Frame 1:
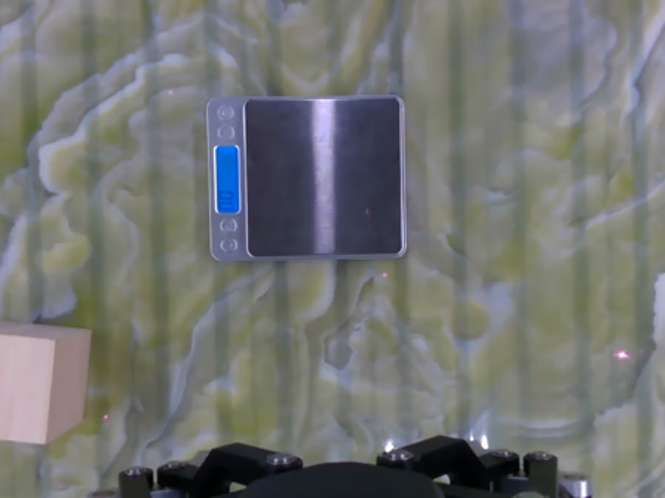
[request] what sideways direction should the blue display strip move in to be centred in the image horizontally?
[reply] right
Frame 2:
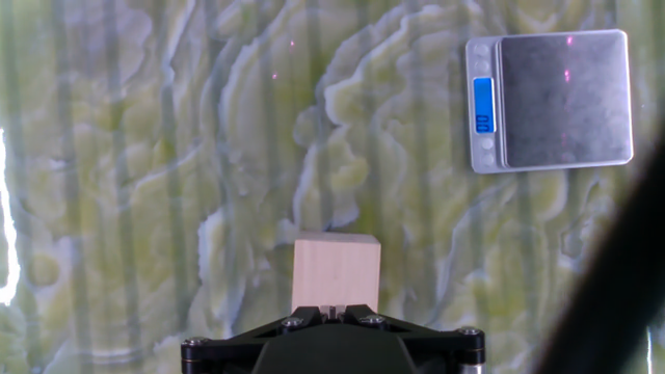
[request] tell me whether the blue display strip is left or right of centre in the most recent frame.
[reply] right
